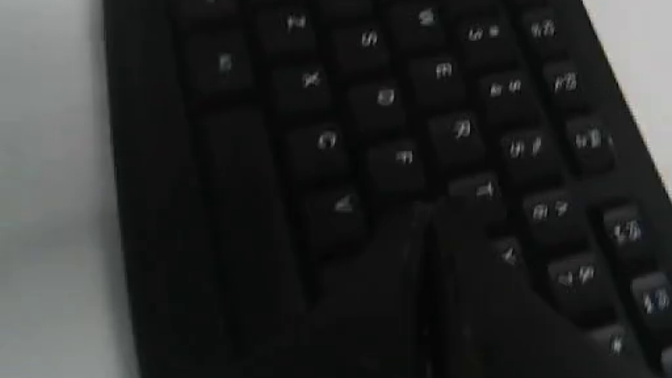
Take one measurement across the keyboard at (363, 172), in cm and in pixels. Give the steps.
True size ≈ 14.5 cm
Edges: (118, 195), (645, 147)
Apparent size = √((645 − 118)² + (195 − 147)²) = 529 px
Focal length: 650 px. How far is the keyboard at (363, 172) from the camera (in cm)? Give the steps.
Distance = focal length × true size ÷ apparent size = 650 × 14.5 ÷ 529 = 17.8 cm
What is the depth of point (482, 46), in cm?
19.1
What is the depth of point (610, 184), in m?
0.184
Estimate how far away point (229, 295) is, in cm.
15.5
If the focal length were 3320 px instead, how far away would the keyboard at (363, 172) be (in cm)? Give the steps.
Distance = focal length × true size ÷ apparent size = 3320 × 14.5 ÷ 529 = 91.0 cm
